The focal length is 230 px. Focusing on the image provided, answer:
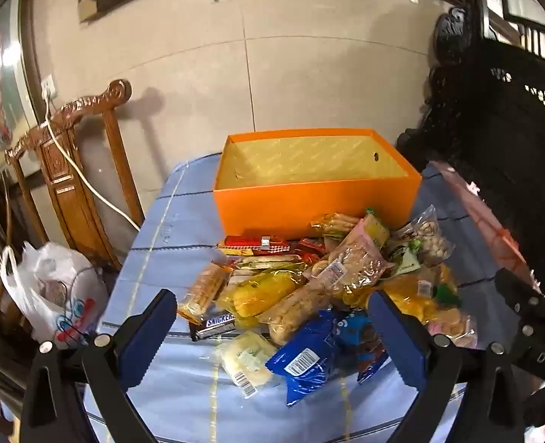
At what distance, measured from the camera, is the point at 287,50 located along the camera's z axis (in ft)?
1.397

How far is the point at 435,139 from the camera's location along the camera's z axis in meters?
0.466

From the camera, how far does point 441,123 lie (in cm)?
43.6

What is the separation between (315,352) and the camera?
0.602ft

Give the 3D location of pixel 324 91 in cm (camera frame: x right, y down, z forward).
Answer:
(12.3, -31.2, 49.1)

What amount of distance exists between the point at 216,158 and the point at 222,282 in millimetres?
398

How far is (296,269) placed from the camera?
0.273 metres

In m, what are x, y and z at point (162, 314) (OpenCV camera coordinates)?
(-0.046, 0.039, 0.085)

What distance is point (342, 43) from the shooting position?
404 millimetres

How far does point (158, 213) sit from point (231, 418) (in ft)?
1.321

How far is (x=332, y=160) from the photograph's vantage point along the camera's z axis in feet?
1.703

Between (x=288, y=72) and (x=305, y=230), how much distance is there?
14.67 inches

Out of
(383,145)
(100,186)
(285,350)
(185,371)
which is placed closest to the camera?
(285,350)

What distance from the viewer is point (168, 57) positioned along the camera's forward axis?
1.389ft

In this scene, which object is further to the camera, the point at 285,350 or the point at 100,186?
the point at 100,186

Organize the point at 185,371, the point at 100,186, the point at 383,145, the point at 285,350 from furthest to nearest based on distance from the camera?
the point at 100,186 → the point at 383,145 → the point at 185,371 → the point at 285,350

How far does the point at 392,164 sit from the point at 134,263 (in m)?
0.501

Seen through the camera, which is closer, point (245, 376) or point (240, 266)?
point (245, 376)

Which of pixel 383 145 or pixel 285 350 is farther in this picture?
pixel 383 145

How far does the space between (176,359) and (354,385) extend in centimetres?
21.7

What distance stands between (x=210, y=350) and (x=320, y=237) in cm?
24.0

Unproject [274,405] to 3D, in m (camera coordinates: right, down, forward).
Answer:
(0.002, 0.204, 0.200)

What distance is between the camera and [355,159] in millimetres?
517
